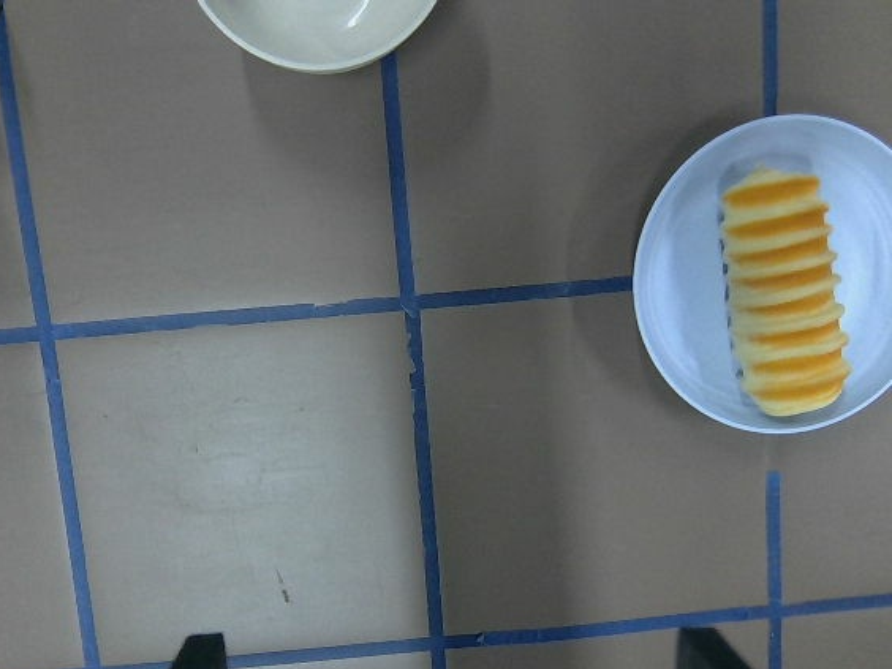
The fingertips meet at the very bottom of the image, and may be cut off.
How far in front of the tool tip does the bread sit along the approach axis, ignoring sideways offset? About 29.9 cm
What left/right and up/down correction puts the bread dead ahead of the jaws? 22.9 cm right, 5.0 cm up
